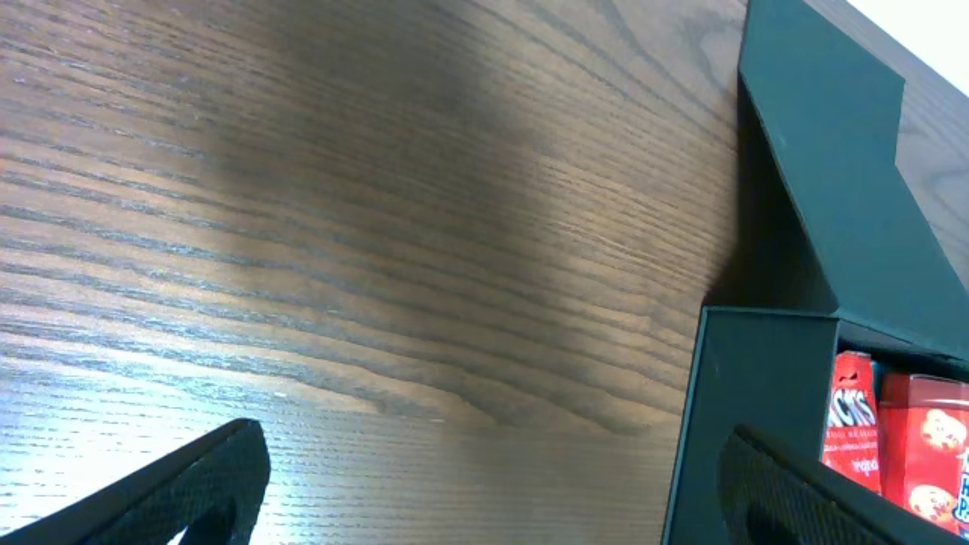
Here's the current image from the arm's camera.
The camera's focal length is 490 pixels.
Cropping away the half of the image without the red packet at column 850, row 456, which half would be kept, left or right? Answer: right
Rotating the image by a half turn, which half holds the red packet at column 850, row 456, left or right? Answer: left
